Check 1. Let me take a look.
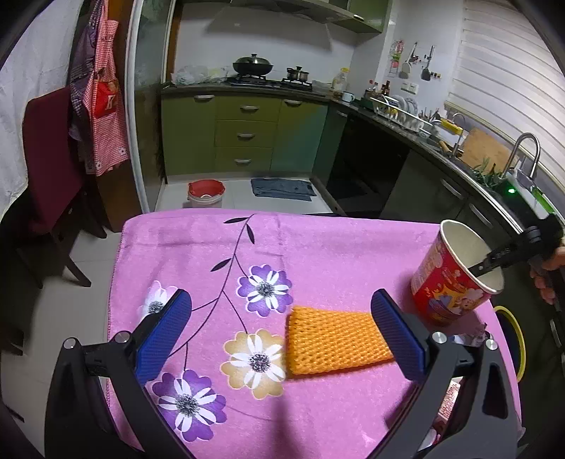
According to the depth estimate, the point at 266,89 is 4.3 feet from the camera.
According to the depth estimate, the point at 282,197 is 5.5 feet from the camera.
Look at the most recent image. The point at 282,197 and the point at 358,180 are 2.0 feet apart.
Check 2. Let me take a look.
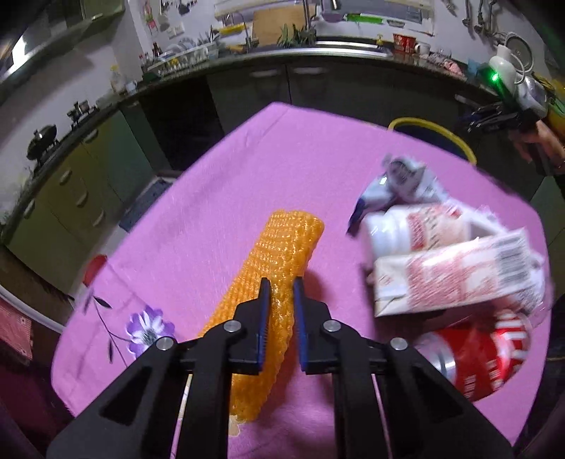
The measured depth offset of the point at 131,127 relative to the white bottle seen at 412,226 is 3.6 feet.
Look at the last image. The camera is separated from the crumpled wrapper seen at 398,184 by 0.6 feet.
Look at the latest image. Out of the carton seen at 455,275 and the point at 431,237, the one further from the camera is the point at 431,237.
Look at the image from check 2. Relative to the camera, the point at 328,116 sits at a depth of 1.2 feet.
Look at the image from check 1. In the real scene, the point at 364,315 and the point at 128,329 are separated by 0.9 feet, point to point.
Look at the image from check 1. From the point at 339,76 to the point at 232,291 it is 7.7 feet.
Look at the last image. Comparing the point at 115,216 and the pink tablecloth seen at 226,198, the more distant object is the point at 115,216.
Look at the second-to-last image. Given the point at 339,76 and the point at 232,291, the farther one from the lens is the point at 339,76.
